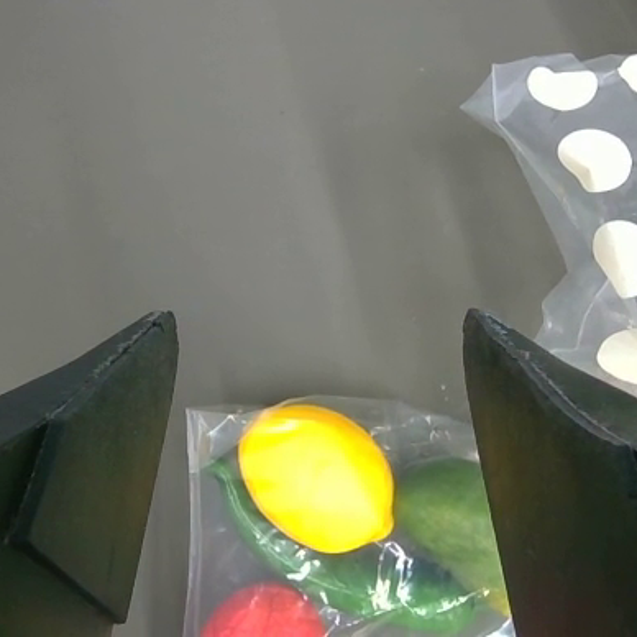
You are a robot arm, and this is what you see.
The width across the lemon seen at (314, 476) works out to 8cm.
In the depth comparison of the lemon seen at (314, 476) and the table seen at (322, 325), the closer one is the lemon.
